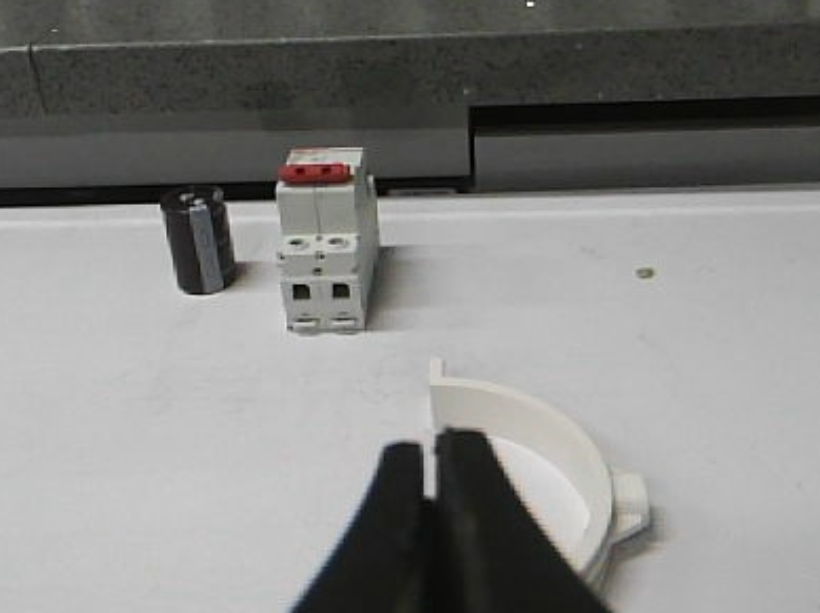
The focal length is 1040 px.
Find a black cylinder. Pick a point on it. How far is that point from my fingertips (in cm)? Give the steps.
Where the fingertips would meet: at (449, 519), depth ≈ 11.7 cm
Black cylinder: at (192, 211), depth ≈ 48.6 cm
Ahead = object depth - fingertip depth = 48.6 - 11.7 = 36.9 cm
Right of the fingertips ≈ -11.1 cm
Down from the fingertips ≈ -4.3 cm
Straight-line distance = √(ahead² + right² + down²) = √(36.9² + (-11.1)² + (-4.3)²) = 38.8 cm
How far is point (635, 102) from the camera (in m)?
0.54
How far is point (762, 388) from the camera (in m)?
0.42
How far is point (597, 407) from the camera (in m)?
0.41
